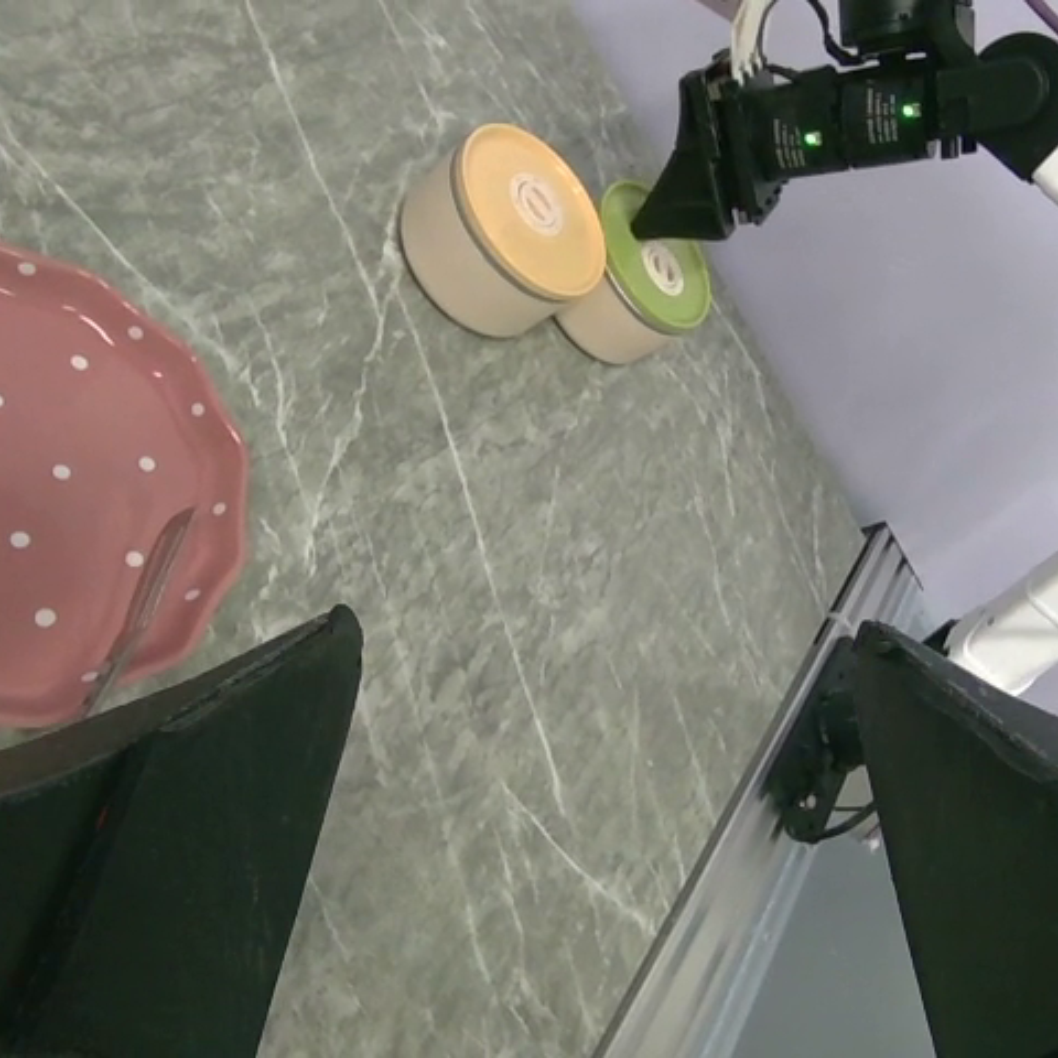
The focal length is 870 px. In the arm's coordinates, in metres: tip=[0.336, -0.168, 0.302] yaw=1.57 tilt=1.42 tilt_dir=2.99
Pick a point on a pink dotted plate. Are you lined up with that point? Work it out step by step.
Pink dotted plate: pixel (84, 428)
Going straight down, the gripper lands at: (93, 816)
Error right in the picture ≈ -0.050 m
Error up in the picture ≈ 0.150 m
Picture right, in the arm's axes = (cos(yaw), sin(yaw)) = (cos(1.57), sin(1.57)) = (0.001, 1.000)
Picture up, in the arm's axes = (-sin(yaw), cos(yaw)) = (-1.000, 0.001)
Move = error right · picture right + error up · picture up = -0.050 · (0.001, 1.000) + 0.150 · (-1.000, 0.001) = (-0.150, -0.050) m
New position = tip + move = (0.336, -0.168) + (-0.150, -0.050) = (0.186, -0.218) m
Length of the move = √((-0.150)² + (-0.050)²) = 0.158 m
Lined up (within 0.02 m)? 0.158 ≥ 0.02, so no
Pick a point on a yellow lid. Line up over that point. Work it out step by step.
Yellow lid: pixel (525, 208)
Going straight down, the gripper lands at: (93, 816)
Error right in the picture ≈ 0.118 m
Error up in the picture ≈ 0.368 m
Picture right, in the arm's axes = (cos(yaw), sin(yaw)) = (cos(1.57), sin(1.57)) = (0.001, 1.000)
Picture up, in the arm's axes = (-sin(yaw), cos(yaw)) = (-1.000, 0.001)
Move = error right · picture right + error up · picture up = 0.118 · (0.001, 1.000) + 0.368 · (-1.000, 0.001) = (-0.368, 0.118) m
New position = tip + move = (0.336, -0.168) + (-0.368, 0.118) = (-0.032, -0.050) m
Length of the move = √((-0.368)² + 0.118²) = 0.386 m
Already lined up (within 0.02 m)? 0.386 ≥ 0.02, so no
